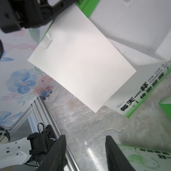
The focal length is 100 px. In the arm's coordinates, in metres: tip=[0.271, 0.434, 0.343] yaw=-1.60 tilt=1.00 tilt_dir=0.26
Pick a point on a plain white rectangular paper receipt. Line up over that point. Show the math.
Plain white rectangular paper receipt: at (81, 59)
Where the gripper would land: (122, 139)
Gap right in the image ≈ -0.011 m
Gap up in the image ≈ 0.099 m
Image right, in the arm's axes = (cos(yaw), sin(yaw)) = (cos(-1.60), sin(-1.60)) = (-0.029, -1.000)
Image up, in the arm's axes = (-sin(yaw), cos(yaw)) = (1.000, -0.029)
Move = gap right × image right + gap up × image up = -0.011 × (-0.029, -1.000) + 0.099 × (1.000, -0.029) = (0.099, 0.008) m
Goal = tip + move = (0.271, 0.434) + (0.099, 0.008) = (0.370, 0.442) m
Distance to move = √(0.099² + 0.008²) = 0.099 m
Lined up before moving (within 0.02 m)? 0.099 ≥ 0.02, so no
